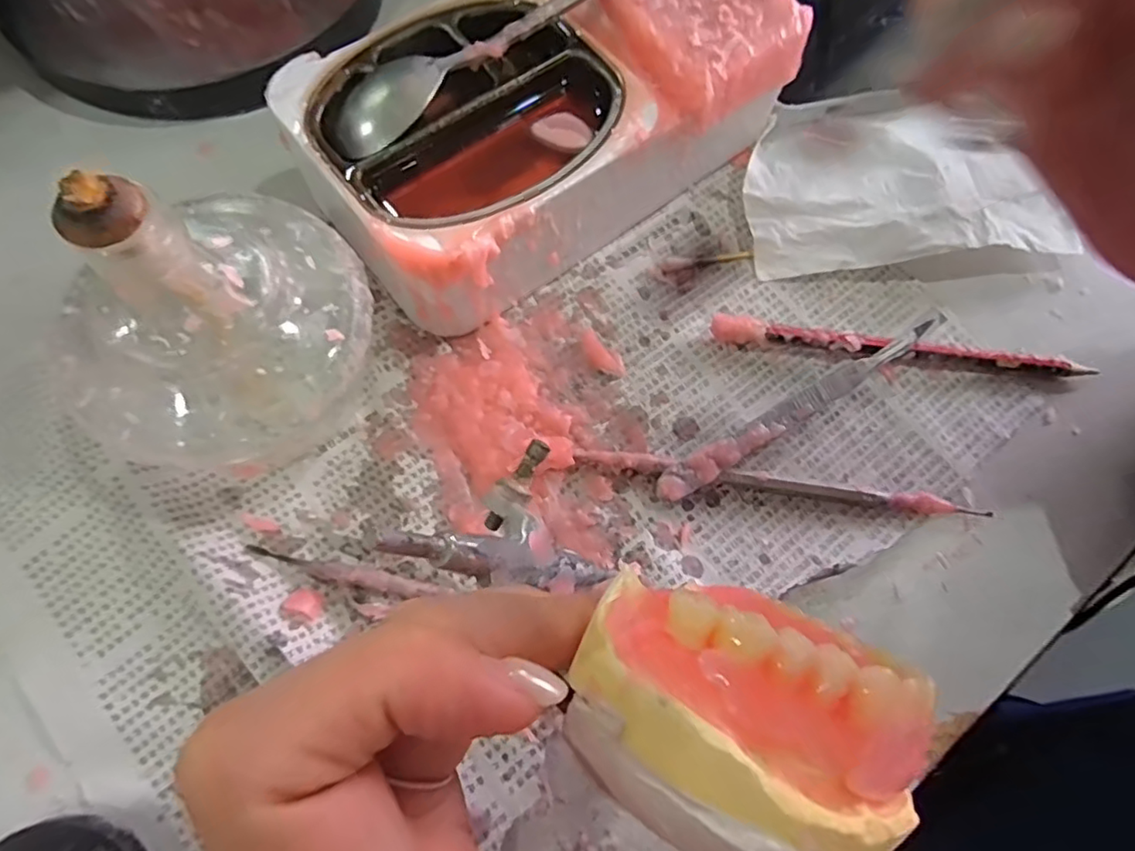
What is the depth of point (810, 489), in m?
0.225
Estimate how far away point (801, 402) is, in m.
0.231
